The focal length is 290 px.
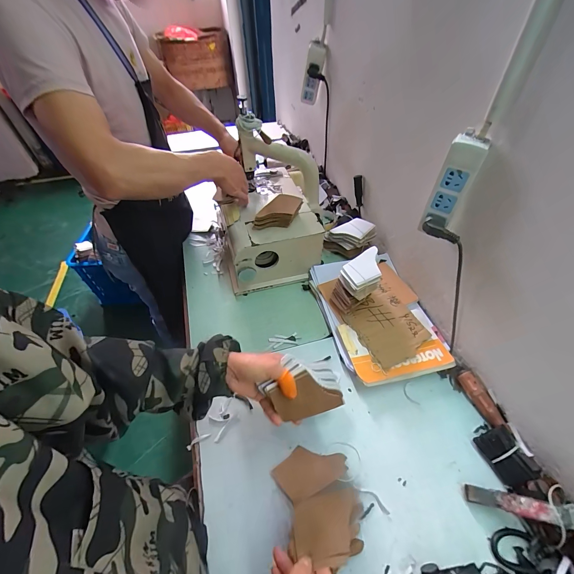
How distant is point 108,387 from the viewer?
0.35 meters

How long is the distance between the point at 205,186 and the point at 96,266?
91.5 cm

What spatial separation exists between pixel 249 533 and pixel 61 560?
1.004ft

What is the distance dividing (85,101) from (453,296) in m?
0.74

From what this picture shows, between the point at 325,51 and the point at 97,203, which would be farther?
the point at 325,51

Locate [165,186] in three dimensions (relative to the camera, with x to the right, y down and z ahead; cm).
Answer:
(-21.6, -17.8, 51.9)

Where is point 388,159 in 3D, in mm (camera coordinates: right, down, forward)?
(295, -370, 848)

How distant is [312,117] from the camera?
3.473ft

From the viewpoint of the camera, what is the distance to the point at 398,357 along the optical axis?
1.943 feet

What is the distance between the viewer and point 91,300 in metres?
1.77

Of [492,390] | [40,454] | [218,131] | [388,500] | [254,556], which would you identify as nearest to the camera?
[40,454]

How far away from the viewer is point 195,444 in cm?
52.0

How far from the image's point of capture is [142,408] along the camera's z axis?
1.266 ft

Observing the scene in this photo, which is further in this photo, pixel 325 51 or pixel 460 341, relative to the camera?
pixel 325 51

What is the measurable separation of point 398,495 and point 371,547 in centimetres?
8.3

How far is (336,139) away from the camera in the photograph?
0.93 meters

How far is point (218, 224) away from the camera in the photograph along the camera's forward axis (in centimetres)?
92.7

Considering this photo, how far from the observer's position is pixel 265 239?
669 mm

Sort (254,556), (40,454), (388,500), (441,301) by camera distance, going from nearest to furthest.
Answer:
(40,454), (254,556), (388,500), (441,301)

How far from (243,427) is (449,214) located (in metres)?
0.53

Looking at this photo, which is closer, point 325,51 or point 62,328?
point 62,328

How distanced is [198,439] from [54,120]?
57.8 centimetres

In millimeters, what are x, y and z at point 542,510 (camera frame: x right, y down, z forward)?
(367, 321, 419)
